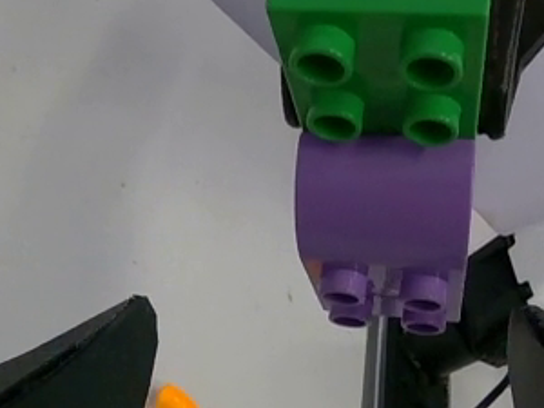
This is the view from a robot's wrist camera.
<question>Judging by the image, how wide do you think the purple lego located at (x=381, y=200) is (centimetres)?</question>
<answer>2.9</answer>
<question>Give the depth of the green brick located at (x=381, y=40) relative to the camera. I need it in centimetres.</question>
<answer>10.1</answer>
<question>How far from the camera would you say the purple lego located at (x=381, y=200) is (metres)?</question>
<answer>0.118</answer>
